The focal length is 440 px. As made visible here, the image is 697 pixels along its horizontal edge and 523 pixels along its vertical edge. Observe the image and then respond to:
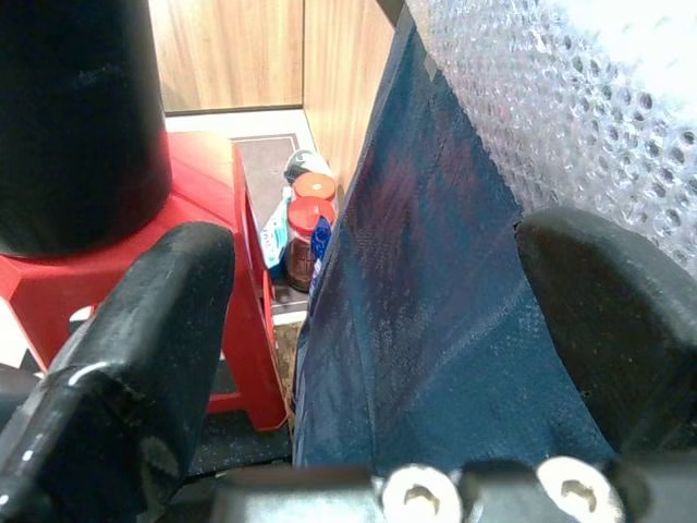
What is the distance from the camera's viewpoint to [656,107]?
10.5 cm

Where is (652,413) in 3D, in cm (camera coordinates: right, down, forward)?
(4.4, 2.3, 6.3)

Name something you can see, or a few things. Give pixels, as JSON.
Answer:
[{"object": "blue sheet", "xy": [437, 316]}]

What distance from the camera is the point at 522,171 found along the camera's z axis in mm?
164

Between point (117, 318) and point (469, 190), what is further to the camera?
point (469, 190)

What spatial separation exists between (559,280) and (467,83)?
0.428 ft

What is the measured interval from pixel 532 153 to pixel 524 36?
0.127ft

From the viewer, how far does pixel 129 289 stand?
0.211ft

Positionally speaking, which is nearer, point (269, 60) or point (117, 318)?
point (117, 318)

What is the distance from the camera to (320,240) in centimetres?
86.9

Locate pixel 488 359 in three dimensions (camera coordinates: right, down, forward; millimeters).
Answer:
(62, 47, 195)

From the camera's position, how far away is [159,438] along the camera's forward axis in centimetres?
6.1

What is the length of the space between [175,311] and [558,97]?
13.0 cm

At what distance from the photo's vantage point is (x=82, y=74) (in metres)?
0.338

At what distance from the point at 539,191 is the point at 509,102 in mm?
35

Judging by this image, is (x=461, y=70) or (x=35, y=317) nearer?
(x=461, y=70)

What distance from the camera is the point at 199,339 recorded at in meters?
0.072

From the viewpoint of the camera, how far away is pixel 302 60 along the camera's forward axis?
52.12 inches
